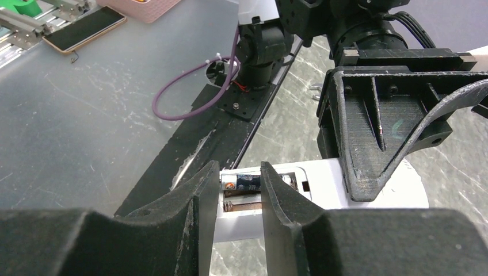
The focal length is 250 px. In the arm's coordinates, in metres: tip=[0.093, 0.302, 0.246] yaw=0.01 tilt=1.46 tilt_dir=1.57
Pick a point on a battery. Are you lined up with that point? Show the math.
Battery: at (243, 182)
Going straight down, the gripper lands at: (238, 171)
Offset right in the picture ≈ 0.003 m
Offset up in the picture ≈ -0.007 m
Picture right, in the arm's axes = (cos(yaw), sin(yaw)) = (cos(0.01), sin(0.01)) = (1.000, 0.010)
Picture up, in the arm's axes = (-sin(yaw), cos(yaw)) = (-0.010, 1.000)
Move = offset right × picture right + offset up × picture up = 0.003 × (1.000, 0.010) + (-0.007) × (-0.010, 1.000) = (0.003, -0.007) m
New position = tip + move = (0.093, 0.302) + (0.003, -0.007) = (0.096, 0.295) m
Distance to move = √(0.003² + (-0.007)²) = 0.008 m
Lined up (within 0.02 m)? 0.008 < 0.02, so yes
